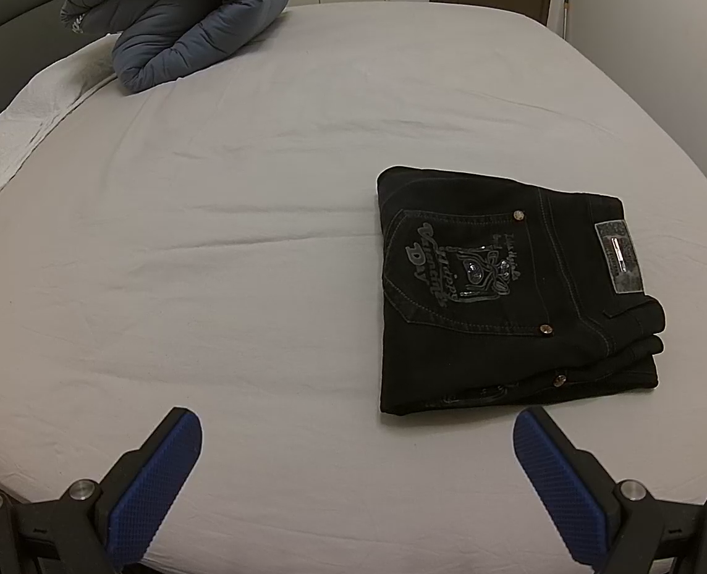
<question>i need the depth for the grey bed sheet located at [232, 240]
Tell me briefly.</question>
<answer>35.0 centimeters from the camera.</answer>
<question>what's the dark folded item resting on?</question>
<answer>on the bed sheet</answer>
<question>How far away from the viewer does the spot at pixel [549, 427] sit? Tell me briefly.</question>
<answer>Maybe 9.2 centimeters.</answer>
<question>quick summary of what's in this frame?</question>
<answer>A pair of folded black pants lies on a bed with a pale sheet, with a bunched blue-grey duvet at the back left and two gripper jaws in front.</answer>
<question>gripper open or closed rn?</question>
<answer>The gripper is open.</answer>
